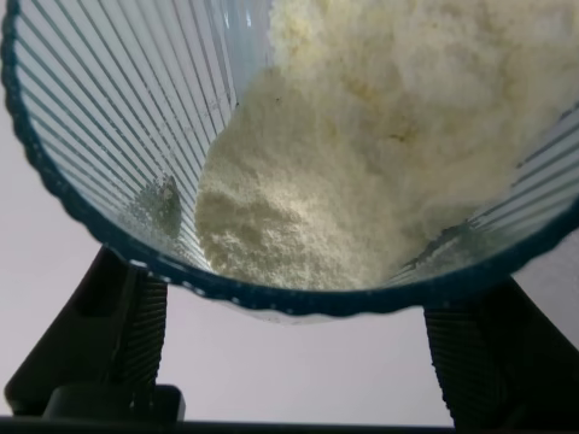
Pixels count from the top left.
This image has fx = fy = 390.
(1) What distance separates the surface at (364, 368) from the camera? Use a full sentence.
Solution: In this image, the depth of the surface at (364, 368) is roughly 52.7 cm.
(2) What's the camera depth reading for the surface at (69, 320)? Use a full sentence.
Solution: The surface at (69, 320) has a depth from the camera of 7.3 cm.
(3) Find the depth of the surface at (338, 356). Use a full sentence.
Solution: From the lens, the surface at (338, 356) is about 51.8 cm away.
(4) need distance the surface at (51, 297) to the surface at (364, 368)
Use a full sentence.
Solution: distance from the surface at (51, 297) to the surface at (364, 368) is roughly 39.8 cm
(5) Give me the depth of the surface at (51, 297). Use a full sentence.
Solution: The photo places the surface at (51, 297) at a depth of 40.8 cm.
(6) I need the actual distance from the surface at (51, 273) to the surface at (69, 320), not the on-screen one. Use a full sentence.
Solution: The Euclidean distance from the surface at (51, 273) to the surface at (69, 320) measures 39.7 cm.
